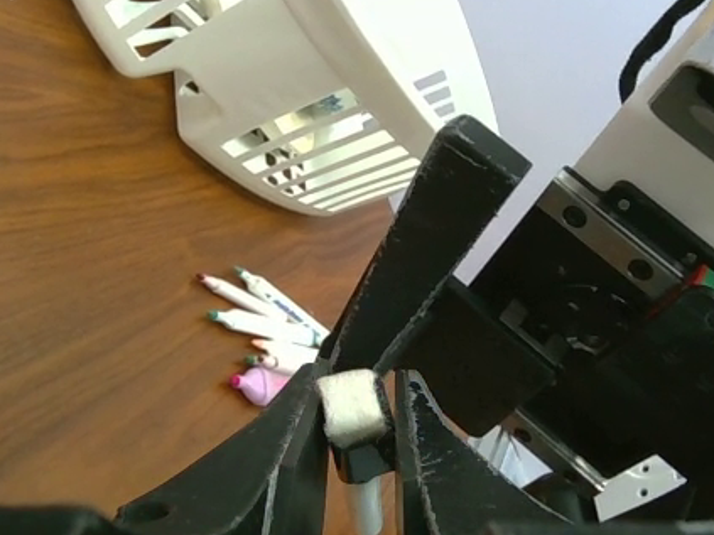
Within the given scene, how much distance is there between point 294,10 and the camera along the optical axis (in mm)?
348

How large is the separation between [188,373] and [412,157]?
202mm

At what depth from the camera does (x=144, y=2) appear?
443 millimetres

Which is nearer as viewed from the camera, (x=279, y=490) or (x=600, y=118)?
(x=279, y=490)

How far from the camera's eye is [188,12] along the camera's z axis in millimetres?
418

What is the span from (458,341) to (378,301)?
0.042 m

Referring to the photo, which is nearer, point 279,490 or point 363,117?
point 279,490

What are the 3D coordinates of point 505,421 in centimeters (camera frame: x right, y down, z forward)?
(4.8, 4.9, 20.9)

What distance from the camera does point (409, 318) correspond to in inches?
6.27

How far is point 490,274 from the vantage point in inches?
7.41

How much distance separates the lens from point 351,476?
126mm

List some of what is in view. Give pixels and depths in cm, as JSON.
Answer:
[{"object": "slim white pen", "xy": [353, 429], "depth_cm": 11.6}]

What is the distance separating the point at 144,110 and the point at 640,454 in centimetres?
35.9

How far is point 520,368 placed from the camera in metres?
0.184

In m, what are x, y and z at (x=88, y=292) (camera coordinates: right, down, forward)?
(-0.133, 0.013, 0.335)

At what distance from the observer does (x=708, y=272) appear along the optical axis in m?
0.147

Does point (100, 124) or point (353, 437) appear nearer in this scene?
point (353, 437)

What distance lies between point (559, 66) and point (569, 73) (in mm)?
14
